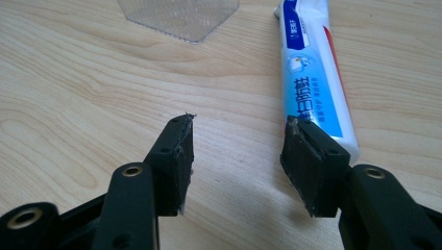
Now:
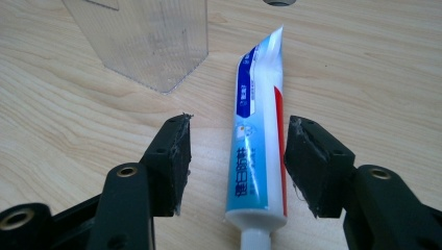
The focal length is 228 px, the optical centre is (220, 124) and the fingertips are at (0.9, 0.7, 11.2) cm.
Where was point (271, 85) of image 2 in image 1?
[320, 25]
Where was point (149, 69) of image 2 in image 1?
[176, 21]
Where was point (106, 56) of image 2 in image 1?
[128, 10]
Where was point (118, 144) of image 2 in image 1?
[147, 91]
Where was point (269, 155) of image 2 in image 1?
[333, 85]
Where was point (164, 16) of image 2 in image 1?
out of view
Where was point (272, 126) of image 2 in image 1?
[329, 60]
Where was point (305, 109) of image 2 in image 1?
[354, 57]
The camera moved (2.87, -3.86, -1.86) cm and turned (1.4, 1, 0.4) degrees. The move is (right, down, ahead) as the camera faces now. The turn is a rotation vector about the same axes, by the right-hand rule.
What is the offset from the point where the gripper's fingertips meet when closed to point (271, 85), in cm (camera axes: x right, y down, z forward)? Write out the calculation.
Match in image 1: (320, 25)
Lens distortion: small
Corrected for the turn = (320, 25) rotated by (-1.4, -1, -0.4) degrees = (314, 32)
Parallax in y = 32 − 85 = -53 px
Pixels from centre = 32 − 124 = -92 px
Depth = (focal length × move down − pixels from centre × move ahead) / parallax = (228 × (-3.86) − (-92) × (-1.86)) / (-53) = (-880.08 − 171.12) / (-53) = -1051.2 / (-53) = 19.8 cm
Right of the camera = (x − centre x) × depth / focal length = (271 − 220) × 19.8 / 228 = 4.4 cm
Down from the camera = (y − centre y) × depth / focal length = (85 − 124) × 19.8 / 228 = -3.4 cm
Offset = (right, down, depth) − fingertips = (4.4, -3.4, 19.8) − (0.9, 0.7, 11.2) = (3.5, -4.1, 8.6) cm
Between the fingers? no
